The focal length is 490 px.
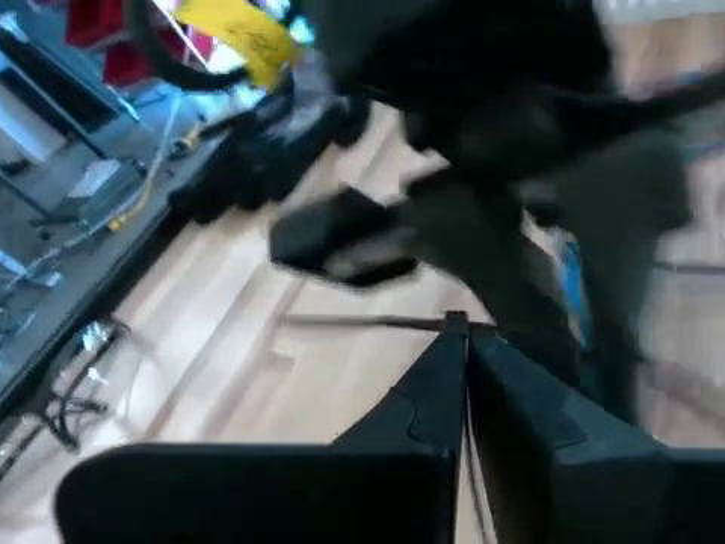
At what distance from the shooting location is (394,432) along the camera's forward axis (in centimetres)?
6.3

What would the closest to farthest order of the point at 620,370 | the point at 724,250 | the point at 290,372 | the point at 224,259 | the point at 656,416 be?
the point at 620,370 < the point at 656,416 < the point at 724,250 < the point at 290,372 < the point at 224,259

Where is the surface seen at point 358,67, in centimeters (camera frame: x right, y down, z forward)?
(-0.1, -4.3, 10.5)

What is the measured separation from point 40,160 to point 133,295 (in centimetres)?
424.3

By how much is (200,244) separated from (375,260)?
1.009 feet

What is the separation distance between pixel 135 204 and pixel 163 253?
115.39 inches

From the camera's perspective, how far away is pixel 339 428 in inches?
9.64

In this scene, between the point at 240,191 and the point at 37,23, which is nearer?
the point at 240,191

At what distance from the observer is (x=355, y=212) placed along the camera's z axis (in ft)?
0.55

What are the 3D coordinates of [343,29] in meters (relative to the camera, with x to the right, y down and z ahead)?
(-0.004, -0.050, 0.103)

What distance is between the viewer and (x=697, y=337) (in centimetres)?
18.4

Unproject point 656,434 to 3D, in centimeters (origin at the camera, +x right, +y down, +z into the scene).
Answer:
(10.9, 6.1, 17.0)

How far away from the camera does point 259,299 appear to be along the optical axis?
35.0cm

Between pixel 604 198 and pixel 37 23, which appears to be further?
pixel 37 23

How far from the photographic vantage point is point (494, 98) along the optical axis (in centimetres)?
12.5

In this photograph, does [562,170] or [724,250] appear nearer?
[562,170]

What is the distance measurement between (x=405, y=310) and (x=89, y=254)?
10.305 feet

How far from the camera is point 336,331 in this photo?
0.29 metres

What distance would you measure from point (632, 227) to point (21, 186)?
4559mm

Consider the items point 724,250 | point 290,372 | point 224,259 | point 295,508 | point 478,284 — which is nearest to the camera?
point 295,508

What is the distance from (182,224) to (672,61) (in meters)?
0.43

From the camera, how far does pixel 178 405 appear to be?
0.32 m

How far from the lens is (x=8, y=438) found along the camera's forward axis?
1.236ft
